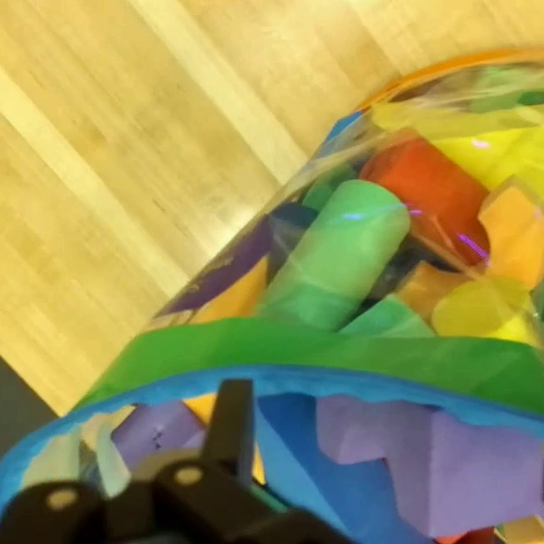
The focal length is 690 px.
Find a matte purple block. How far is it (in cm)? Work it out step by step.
Position in the image: (160, 428)
Endpoints: (115, 445), (194, 416)
Apparent size = √((194 − 115)² + (445 − 416)²) = 84 px
Actual size ≈ 3.9 cm
Distance from the camera = focal length × actual size / apparent size = 690 × 3.9 / 84 = 32.0 cm
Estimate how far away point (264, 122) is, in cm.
44.3
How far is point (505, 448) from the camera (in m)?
0.187
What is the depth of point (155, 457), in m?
0.282
